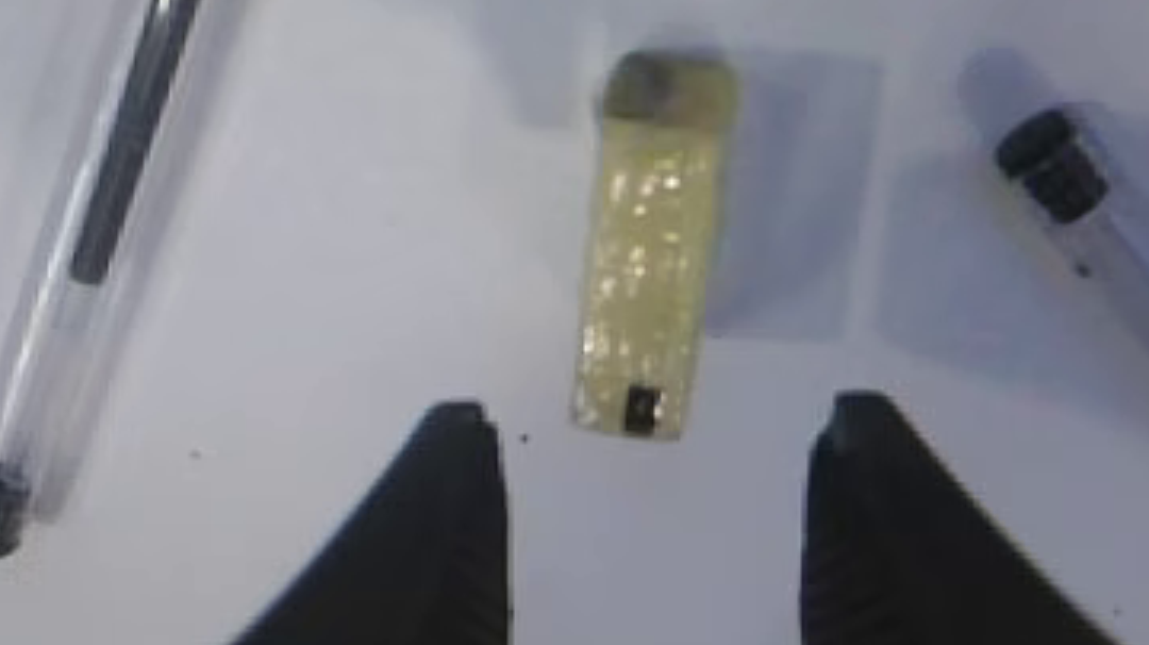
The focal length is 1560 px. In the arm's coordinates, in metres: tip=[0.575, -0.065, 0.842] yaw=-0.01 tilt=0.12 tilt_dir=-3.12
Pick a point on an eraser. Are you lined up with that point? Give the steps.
Eraser: at (655, 241)
Where the gripper would land: (673, 276)
Error right in the image ≈ -0.002 m
Error up in the image ≈ 0.003 m
Image right, in the arm's axes = (cos(yaw), sin(yaw)) = (cos(-0.01), sin(-0.01)) = (1.000, -0.010)
Image up, in the arm's axes = (-sin(yaw), cos(yaw)) = (0.010, 1.000)
Move = error right × image right + error up × image up = -0.002 × (1.000, -0.010) + 0.003 × (0.010, 1.000) = (-0.002, 0.003) m
Goal = tip + move = (0.575, -0.065) + (-0.002, 0.003) = (0.573, -0.062) m
Length of the move = √((-0.002)² + 0.003²) = 0.004 m
Lined up (within 0.02 m)? 0.004 < 0.02, so yes
